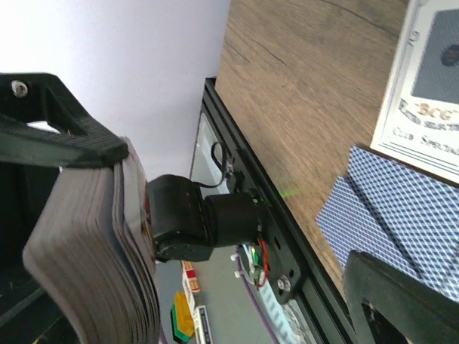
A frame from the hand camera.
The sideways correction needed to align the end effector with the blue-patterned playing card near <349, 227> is 4 inches right.
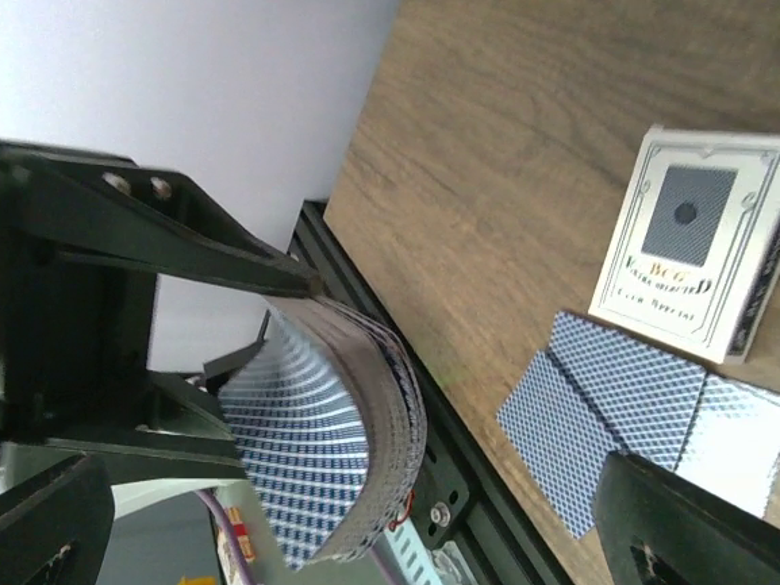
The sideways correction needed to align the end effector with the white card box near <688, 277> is 6 inches right.
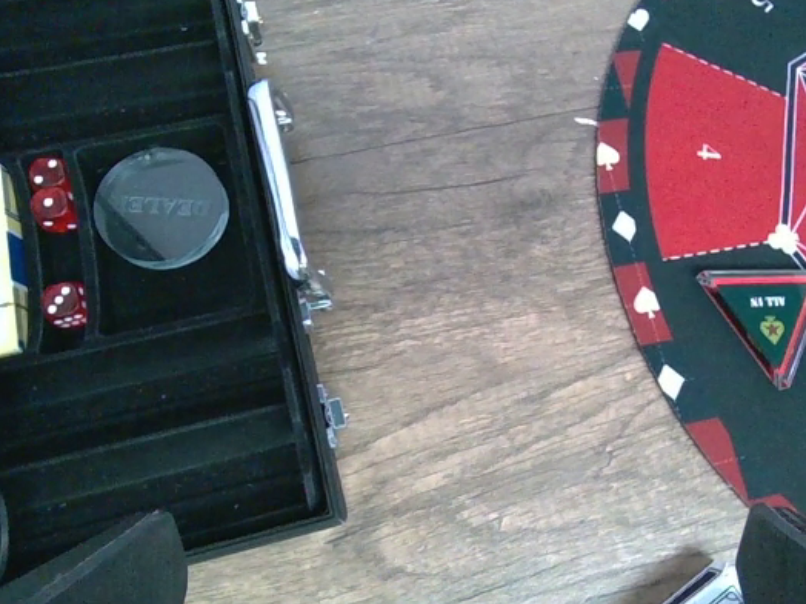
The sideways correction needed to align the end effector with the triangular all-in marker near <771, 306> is 6 inches right.
